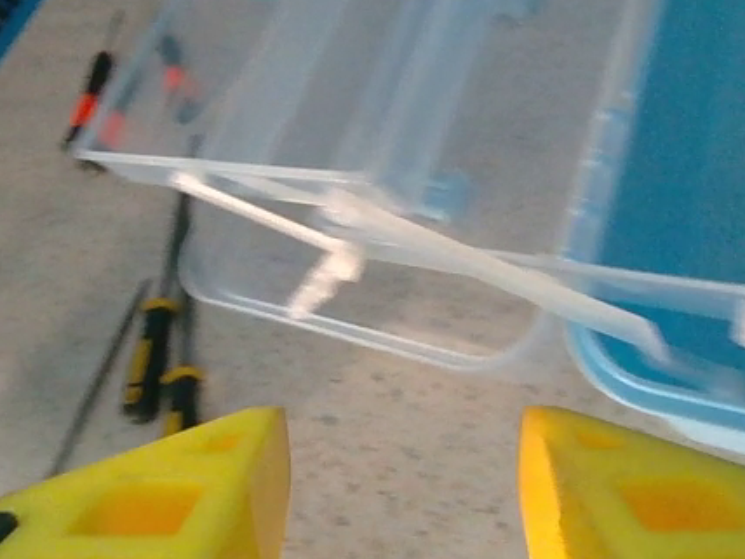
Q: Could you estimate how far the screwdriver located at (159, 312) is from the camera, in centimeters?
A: 34.1 cm
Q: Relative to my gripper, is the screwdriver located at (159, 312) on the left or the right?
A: left
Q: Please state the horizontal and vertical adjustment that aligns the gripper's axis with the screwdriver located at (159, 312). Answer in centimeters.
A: left by 12.0 cm; down by 13.4 cm
